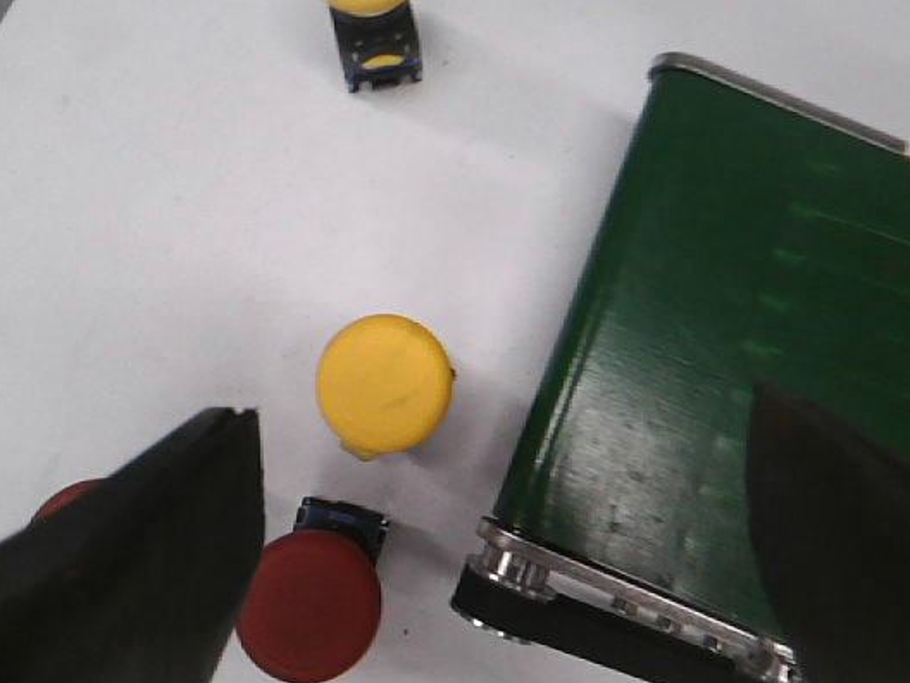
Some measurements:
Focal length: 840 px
If the right half of the photo were blacked out, could you still see the red button located at column 309, row 620?

yes

To drag a selection box from the center of the red button located at column 309, row 620 to the center of the yellow button located at column 383, row 378 in top-origin pixel coordinates, would the y displacement be negative or positive?

negative

